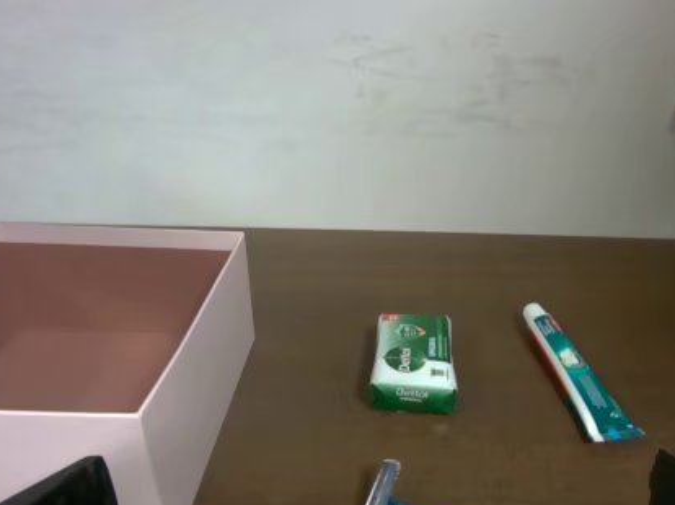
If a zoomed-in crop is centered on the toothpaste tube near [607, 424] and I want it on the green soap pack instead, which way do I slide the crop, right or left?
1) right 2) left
2) left
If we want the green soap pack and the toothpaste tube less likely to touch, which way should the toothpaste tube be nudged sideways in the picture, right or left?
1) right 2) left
1) right
